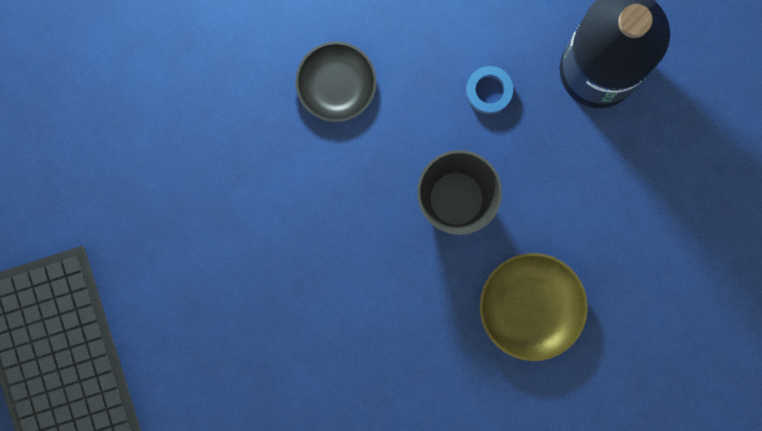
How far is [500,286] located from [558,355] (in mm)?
98

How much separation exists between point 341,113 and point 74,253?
1.086 ft

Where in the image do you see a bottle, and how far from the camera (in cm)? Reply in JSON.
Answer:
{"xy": [614, 50], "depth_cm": 185.3}

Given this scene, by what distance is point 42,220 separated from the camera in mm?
2106

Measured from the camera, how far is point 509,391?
209.2cm

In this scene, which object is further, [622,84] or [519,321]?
[519,321]

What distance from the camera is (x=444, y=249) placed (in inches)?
82.81

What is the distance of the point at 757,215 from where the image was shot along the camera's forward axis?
6.910 ft

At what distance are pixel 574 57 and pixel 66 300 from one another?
0.611 metres

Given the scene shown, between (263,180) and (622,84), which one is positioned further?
(263,180)

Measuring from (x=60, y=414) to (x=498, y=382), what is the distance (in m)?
0.478

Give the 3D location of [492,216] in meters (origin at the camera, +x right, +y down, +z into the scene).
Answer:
(0.118, 0.001, 2.021)

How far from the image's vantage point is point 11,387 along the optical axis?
2075mm

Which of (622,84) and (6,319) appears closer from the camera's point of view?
(622,84)

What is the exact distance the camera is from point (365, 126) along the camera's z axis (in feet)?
6.935

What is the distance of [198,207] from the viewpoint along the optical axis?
2107 mm

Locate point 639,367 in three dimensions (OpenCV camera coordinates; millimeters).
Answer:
(283, 167, 2094)

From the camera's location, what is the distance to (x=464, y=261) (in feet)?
6.898
